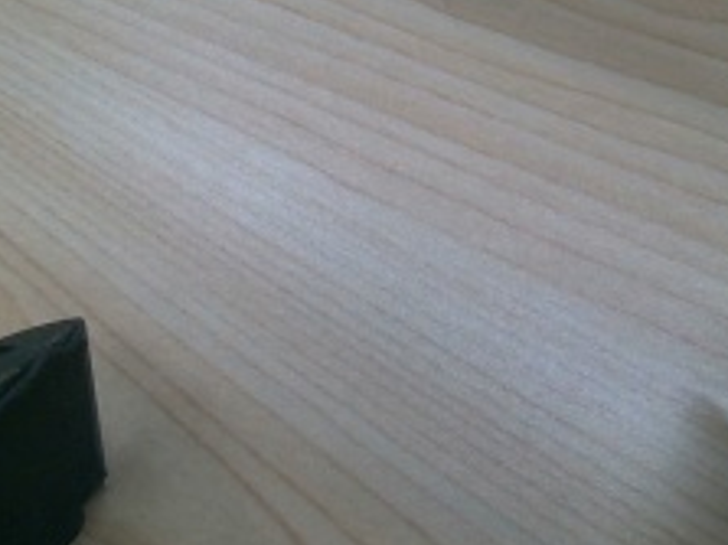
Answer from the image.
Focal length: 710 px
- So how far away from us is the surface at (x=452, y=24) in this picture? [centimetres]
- approximately 14.0 cm
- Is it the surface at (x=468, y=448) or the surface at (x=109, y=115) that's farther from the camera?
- the surface at (x=109, y=115)
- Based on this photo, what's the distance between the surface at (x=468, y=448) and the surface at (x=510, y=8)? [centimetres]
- approximately 8.9 cm
